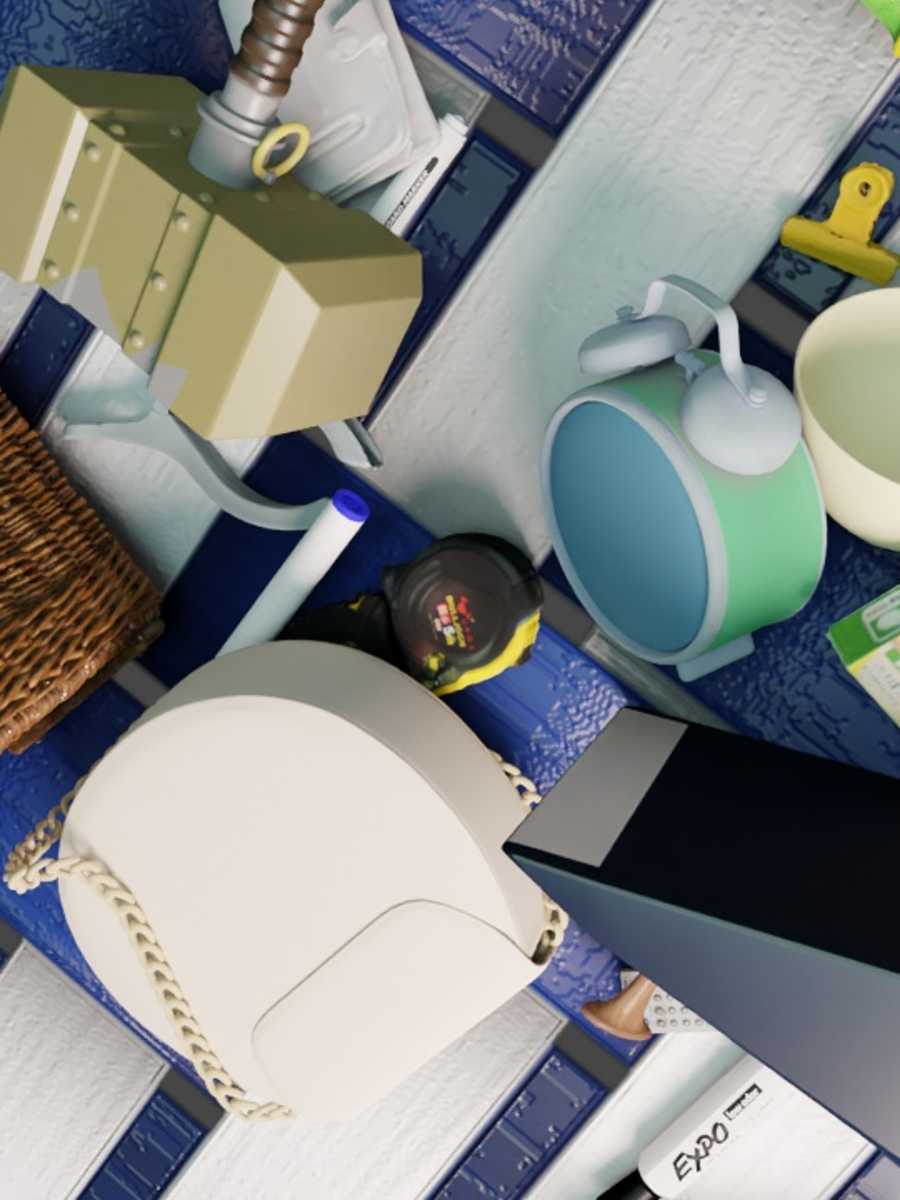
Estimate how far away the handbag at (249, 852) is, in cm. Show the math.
Edge pixels: (146, 710), (466, 1034)
True span ≈ 21.0 cm
Span in pixels = √((466 - 146)² + (1034 - 710)²) = 455 px
Focal length ≈ 1530 px
Depth = focal length · true span / span in pixels = 1530 · 21.0 / 455 = 70.6 cm
